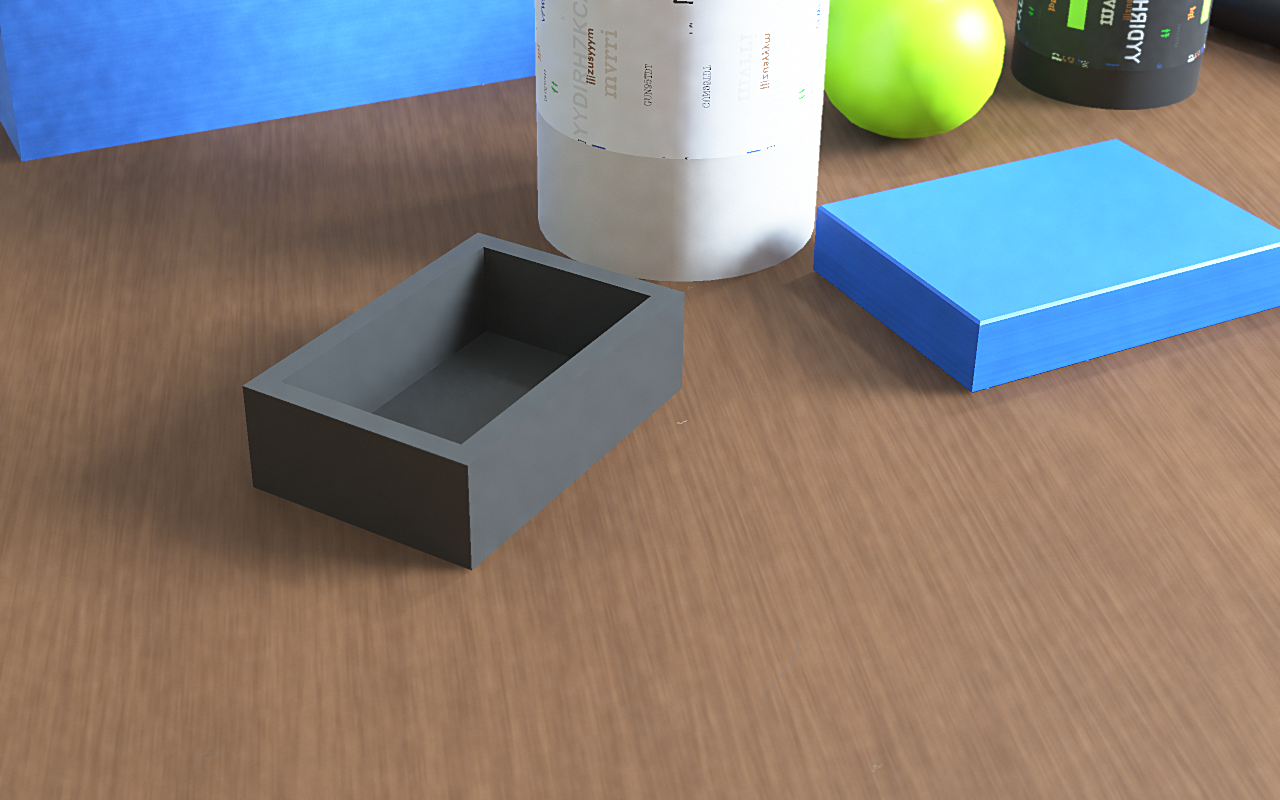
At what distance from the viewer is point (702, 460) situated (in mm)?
505

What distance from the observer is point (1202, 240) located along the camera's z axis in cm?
56.8

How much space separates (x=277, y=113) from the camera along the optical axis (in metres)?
0.690

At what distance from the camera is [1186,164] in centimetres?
66.8

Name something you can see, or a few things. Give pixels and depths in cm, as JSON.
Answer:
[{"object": "box", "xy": [1047, 261], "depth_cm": 55.5}]

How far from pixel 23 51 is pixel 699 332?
0.250 metres

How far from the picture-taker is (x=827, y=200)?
2.100ft

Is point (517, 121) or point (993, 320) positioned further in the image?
point (517, 121)

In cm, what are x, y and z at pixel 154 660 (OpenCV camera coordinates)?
(-10.7, 5.7, 43.3)

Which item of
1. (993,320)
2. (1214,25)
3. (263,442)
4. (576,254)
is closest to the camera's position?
(263,442)

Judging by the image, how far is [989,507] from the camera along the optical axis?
48.9 centimetres

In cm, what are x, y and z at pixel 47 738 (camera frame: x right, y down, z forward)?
(-12.4, 7.1, 41.0)

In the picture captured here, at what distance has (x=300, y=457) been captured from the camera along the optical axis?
1.566 feet

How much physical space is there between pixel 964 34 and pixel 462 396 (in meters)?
0.231

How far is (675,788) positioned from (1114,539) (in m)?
0.141

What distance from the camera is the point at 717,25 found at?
0.549m

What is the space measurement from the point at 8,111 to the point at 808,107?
10.78 inches
